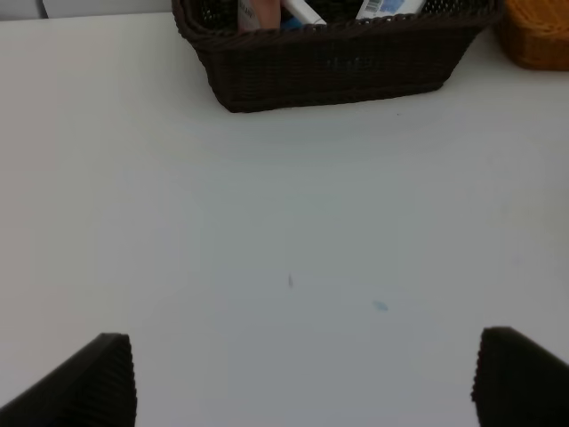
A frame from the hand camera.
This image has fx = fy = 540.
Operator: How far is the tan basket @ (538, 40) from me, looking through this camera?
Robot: Approximately 520 mm
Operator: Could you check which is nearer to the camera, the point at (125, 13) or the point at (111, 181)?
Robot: The point at (111, 181)
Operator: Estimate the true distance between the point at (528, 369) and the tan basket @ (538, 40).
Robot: Approximately 504 mm
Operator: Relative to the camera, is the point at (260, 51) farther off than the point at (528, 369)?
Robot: Yep
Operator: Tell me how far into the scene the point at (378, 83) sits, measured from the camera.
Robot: Approximately 498 mm
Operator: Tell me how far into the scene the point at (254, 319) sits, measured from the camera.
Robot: Approximately 369 mm
